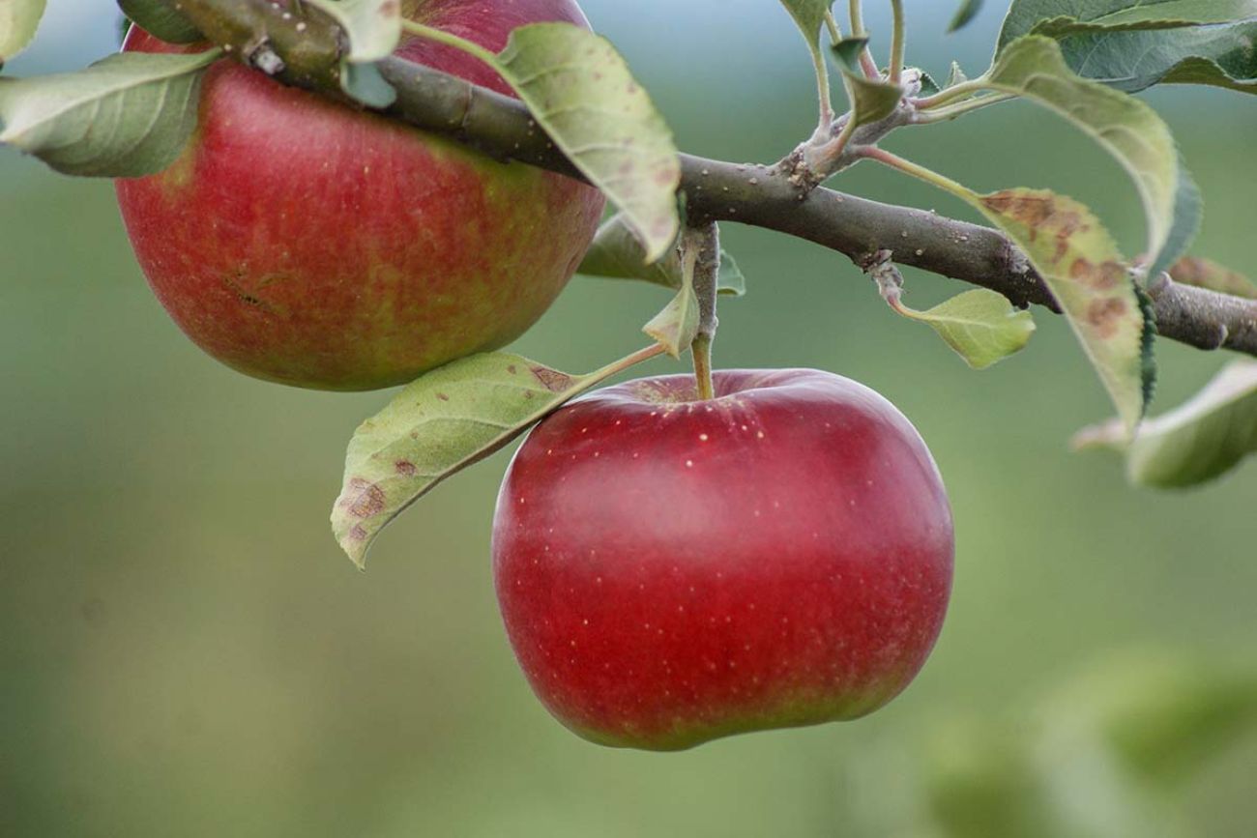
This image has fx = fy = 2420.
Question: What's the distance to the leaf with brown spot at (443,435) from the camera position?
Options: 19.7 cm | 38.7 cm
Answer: 38.7 cm

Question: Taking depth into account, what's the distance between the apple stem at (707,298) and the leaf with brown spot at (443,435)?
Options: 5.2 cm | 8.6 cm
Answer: 5.2 cm

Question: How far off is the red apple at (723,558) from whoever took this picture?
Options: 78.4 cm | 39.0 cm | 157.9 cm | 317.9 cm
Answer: 39.0 cm

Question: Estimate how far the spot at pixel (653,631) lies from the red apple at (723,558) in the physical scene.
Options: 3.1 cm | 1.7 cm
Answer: 1.7 cm

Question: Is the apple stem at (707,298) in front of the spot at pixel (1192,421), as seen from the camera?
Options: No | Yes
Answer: Yes

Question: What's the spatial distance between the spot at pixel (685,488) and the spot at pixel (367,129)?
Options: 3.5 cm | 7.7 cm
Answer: 7.7 cm

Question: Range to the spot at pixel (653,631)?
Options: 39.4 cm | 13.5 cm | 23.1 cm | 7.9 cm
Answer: 39.4 cm

